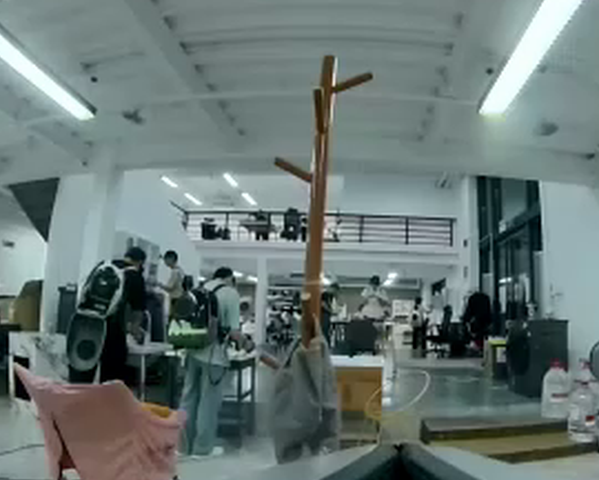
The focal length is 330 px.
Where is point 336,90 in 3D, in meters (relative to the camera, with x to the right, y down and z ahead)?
(0.071, -0.344, 0.752)

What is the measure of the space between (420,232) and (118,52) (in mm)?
3941

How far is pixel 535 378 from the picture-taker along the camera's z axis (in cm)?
281.6

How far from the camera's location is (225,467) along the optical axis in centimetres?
240.6

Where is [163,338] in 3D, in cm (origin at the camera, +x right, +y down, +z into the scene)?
(-162.0, 109.9, 387.0)

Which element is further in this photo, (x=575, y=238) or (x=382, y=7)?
(x=575, y=238)

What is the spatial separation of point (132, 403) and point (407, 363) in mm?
4079

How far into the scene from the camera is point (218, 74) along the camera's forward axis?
8.950ft

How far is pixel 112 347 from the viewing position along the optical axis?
3.17 meters

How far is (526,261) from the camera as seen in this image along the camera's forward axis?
371.7 cm

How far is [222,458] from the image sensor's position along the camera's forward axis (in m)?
2.56

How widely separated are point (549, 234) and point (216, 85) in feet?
13.64

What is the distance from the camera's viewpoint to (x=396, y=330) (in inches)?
187.36

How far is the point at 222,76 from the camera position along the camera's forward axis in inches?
108.37

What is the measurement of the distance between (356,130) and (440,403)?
308.0cm

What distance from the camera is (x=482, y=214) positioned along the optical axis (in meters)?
4.16

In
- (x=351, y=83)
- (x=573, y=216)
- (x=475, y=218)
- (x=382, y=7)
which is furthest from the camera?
(x=475, y=218)

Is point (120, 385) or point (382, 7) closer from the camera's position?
point (120, 385)

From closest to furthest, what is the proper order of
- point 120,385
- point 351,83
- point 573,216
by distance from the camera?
point 351,83 → point 120,385 → point 573,216

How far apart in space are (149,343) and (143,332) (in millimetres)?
148

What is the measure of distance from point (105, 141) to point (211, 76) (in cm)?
190.9

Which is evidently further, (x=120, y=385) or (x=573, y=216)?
(x=573, y=216)

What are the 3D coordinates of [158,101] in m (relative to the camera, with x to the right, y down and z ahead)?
(-1.226, -1.174, 2.865)
